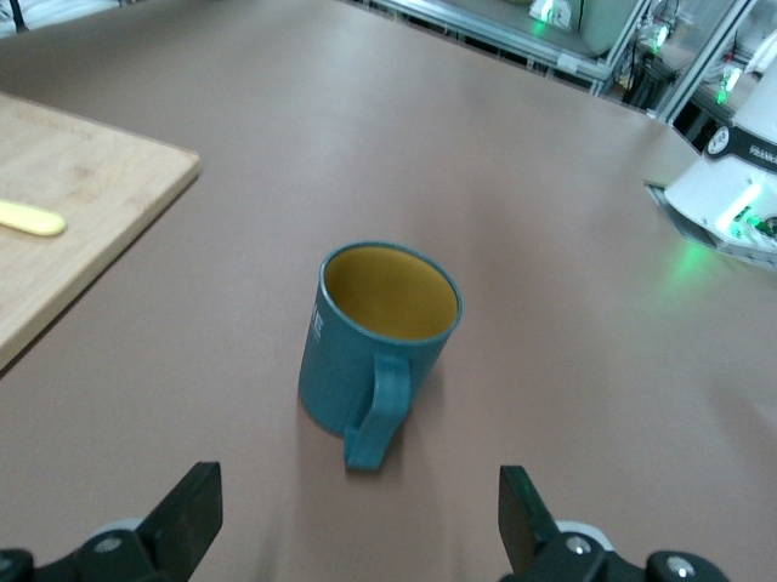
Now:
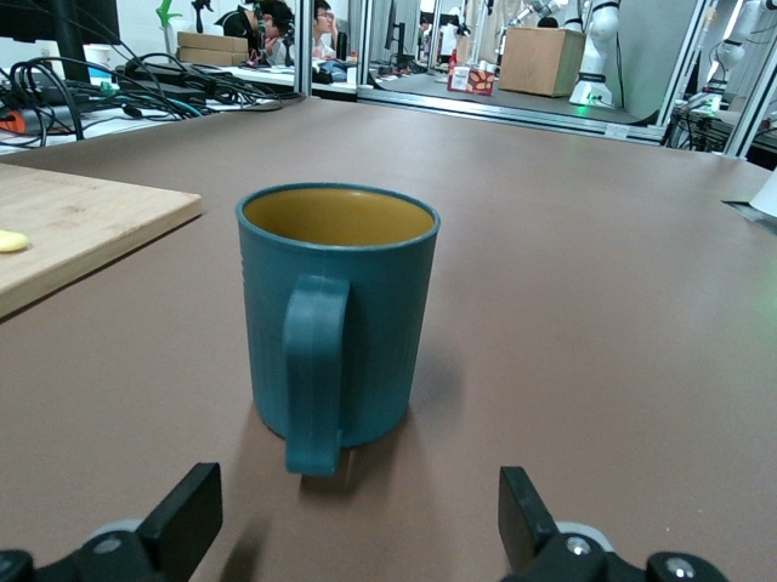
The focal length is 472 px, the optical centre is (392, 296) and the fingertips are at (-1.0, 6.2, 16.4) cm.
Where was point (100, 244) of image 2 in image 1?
[128, 225]
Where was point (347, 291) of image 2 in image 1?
[408, 368]
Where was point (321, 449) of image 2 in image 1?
[373, 455]
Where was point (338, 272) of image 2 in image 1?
[401, 352]
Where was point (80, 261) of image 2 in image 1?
[116, 245]
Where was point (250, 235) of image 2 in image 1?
[336, 318]
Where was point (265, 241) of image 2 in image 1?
[350, 328]
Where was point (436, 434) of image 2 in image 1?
[429, 426]
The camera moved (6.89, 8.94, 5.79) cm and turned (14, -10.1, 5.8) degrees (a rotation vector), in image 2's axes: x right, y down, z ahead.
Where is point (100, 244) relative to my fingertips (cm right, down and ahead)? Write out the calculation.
Same point in image 1: (128, 225)
Lens distortion: small
Corrected for the turn = (128, 225) rotated by (-14, 10.1, -5.8) degrees = (229, 363)
Disparity in x = 229 - 100 = 129 px
Pixels from centre = 229 - 392 = -163 px
Depth = (focal length * move right - pixels from centre * move ahead) / disparity = (472 * 6.89 - (-163) * 5.79) / 129 = (3252.08 - (-943.77)) / 129 = 4195.85 / 129 = 32.5 cm
Right of the camera: about -20.3 cm
Down from the camera: about -3.6 cm
Offset = (right, down, depth) - fingertips = (-20.3, -3.6, 32.5) - (-1.0, 6.2, 16.4) = (-19.3, -9.8, 16.1) cm
Between the fingers? no
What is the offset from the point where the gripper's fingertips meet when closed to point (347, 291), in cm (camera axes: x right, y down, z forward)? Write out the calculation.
Same point in image 1: (408, 368)
Lens distortion: small
Corrected for the turn = (408, 368) rotated by (-14, 10.1, -5.8) degrees = (511, 490)
Disparity in y = 490 - 291 = 199 px
Pixels from centre = 490 - 296 = 194 px
Depth = (focal length * move down - pixels from centre * move ahead) / disparity = (472 * 8.94 - 194 * 5.79) / 199 = (4219.68 - 1123.26) / 199 = 3096.42 / 199 = 15.6 cm
Right of the camera = (x - centre x) * depth / focal length = (347 - 392) * 15.6 / 472 = -1.5 cm
Down from the camera = (y - centre y) * depth / focal length = (291 - 296) * 15.6 / 472 = -0.2 cm
Offset = (right, down, depth) - fingertips = (-1.5, -0.2, 15.6) - (-1.0, 6.2, 16.4) = (-0.5, -6.4, -0.8) cm
Between the fingers? no
